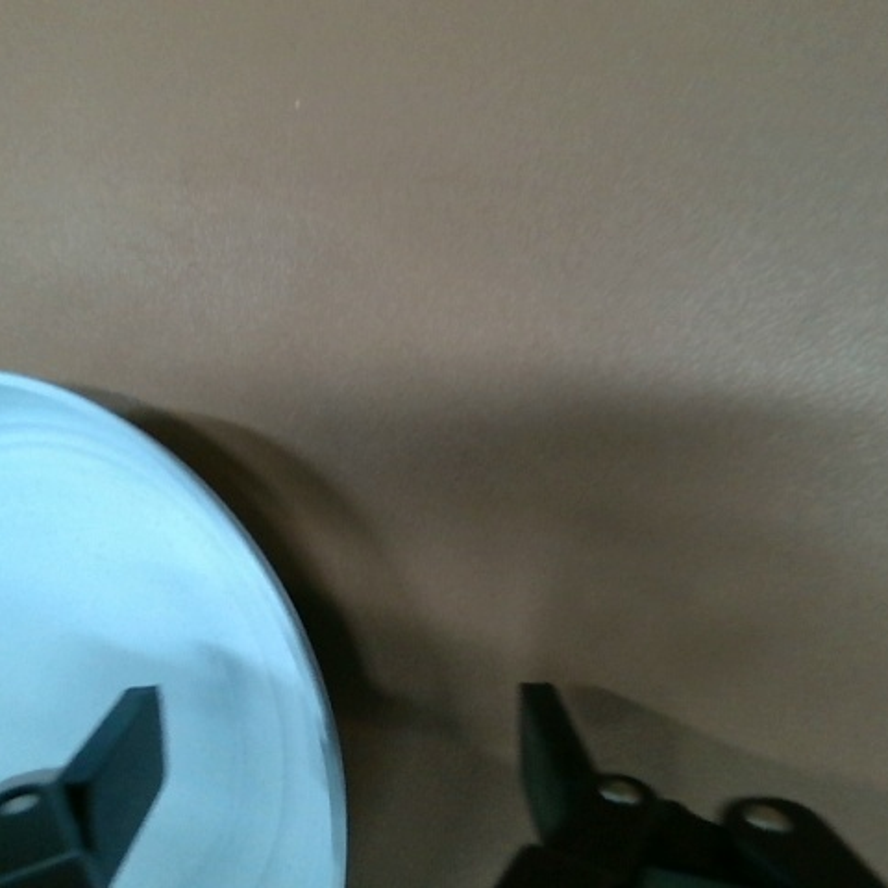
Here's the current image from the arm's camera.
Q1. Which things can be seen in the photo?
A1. A pale bluish-white round object, two dark gripper fingers and a brown surface.

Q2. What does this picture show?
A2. A robot gripper's dark fingers reach in over a plain brown surface, with a pale, round, plate-like object at the left.

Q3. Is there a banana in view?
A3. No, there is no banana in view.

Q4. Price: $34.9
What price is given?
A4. $34.9

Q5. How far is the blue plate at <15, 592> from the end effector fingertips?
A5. 10.8 cm

